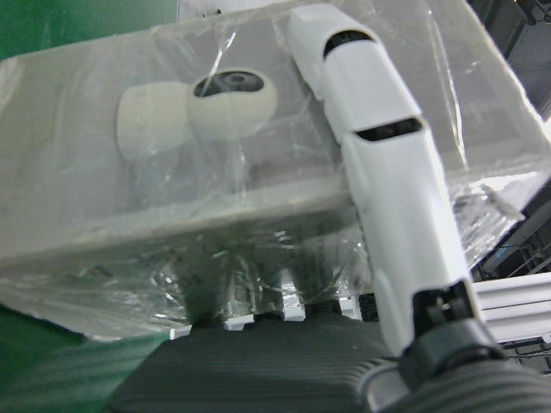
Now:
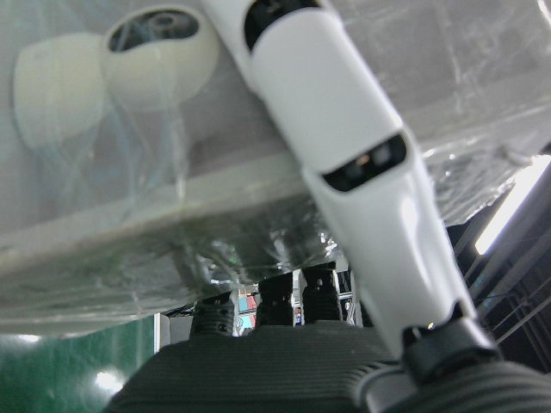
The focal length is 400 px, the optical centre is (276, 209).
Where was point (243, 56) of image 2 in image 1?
moved
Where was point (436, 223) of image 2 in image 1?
moved
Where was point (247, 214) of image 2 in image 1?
moved
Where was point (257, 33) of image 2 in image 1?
moved
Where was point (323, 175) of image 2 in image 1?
moved
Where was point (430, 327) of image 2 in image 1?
moved
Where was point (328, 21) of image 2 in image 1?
moved
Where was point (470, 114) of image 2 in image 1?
moved
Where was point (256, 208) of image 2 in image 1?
moved
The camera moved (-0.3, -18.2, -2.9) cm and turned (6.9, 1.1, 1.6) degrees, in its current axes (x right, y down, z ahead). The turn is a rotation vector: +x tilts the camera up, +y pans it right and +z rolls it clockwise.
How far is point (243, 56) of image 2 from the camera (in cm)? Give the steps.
Match in image 1: it moved, so can't triangulate
Estimated depth ≈ 8.7 cm
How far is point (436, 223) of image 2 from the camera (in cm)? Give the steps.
Match in image 1: it moved, so can't triangulate
Estimated depth ≈ 8.1 cm
